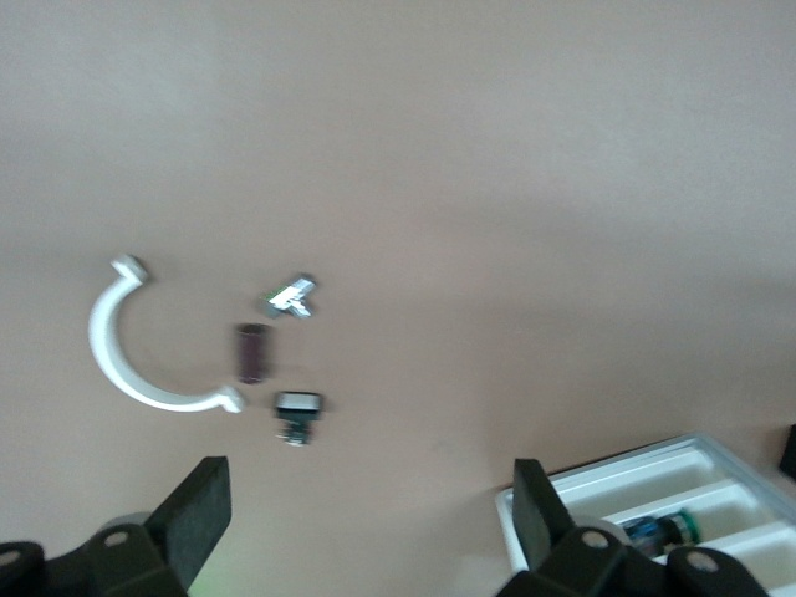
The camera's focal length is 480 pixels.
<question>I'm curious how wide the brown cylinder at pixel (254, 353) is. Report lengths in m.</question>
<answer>about 0.035 m</answer>
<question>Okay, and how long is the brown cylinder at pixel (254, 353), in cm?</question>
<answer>about 6.6 cm</answer>
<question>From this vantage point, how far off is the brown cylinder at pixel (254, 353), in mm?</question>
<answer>about 517 mm</answer>
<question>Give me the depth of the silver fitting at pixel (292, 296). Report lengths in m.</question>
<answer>about 0.507 m</answer>
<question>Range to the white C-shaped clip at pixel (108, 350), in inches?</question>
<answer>about 20.0 in</answer>
